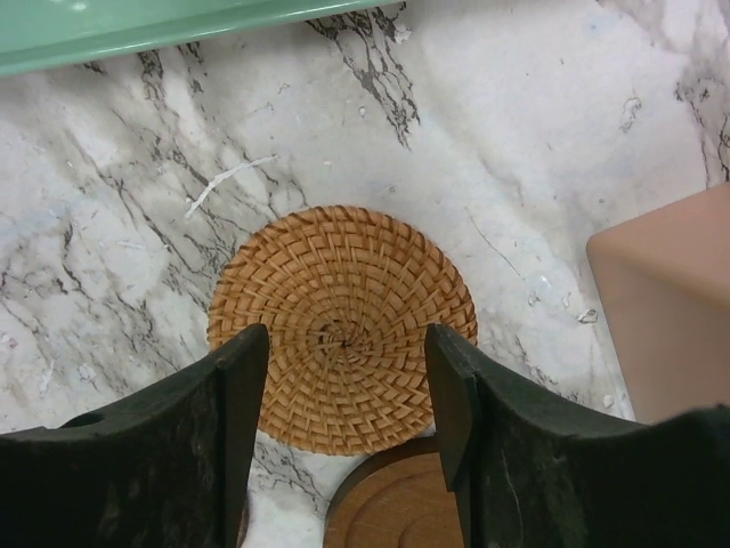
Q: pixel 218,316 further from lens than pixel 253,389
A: Yes
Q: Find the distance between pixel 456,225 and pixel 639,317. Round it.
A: Approx. 7 centimetres
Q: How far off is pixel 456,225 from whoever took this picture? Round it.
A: Approx. 17 centimetres
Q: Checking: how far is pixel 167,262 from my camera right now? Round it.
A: Approx. 18 centimetres
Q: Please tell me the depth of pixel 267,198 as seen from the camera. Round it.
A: Approx. 17 centimetres
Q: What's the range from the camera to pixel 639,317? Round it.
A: Approx. 15 centimetres
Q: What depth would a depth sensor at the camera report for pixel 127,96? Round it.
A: Approx. 16 centimetres
